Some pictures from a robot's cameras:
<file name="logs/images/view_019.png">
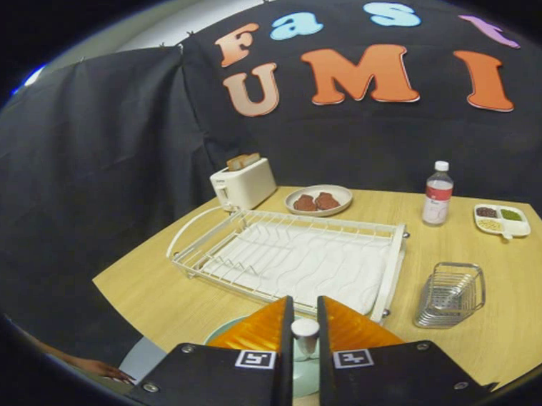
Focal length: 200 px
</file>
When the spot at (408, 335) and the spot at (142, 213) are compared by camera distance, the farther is the spot at (142, 213).
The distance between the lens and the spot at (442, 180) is 35.2 centimetres.
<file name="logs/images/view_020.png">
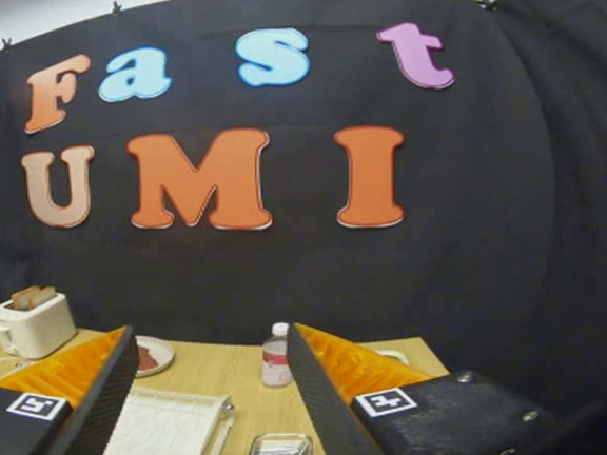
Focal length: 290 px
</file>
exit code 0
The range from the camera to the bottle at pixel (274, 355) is 51.5 centimetres.
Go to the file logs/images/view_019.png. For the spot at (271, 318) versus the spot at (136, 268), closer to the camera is the spot at (271, 318).
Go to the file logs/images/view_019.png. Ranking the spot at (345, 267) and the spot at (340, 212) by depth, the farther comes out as the spot at (340, 212).
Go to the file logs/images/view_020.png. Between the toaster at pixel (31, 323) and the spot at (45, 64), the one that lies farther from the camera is the spot at (45, 64).
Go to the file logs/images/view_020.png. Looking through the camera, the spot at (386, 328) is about 79.6 centimetres away.
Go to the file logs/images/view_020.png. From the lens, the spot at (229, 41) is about 64.2 centimetres away.
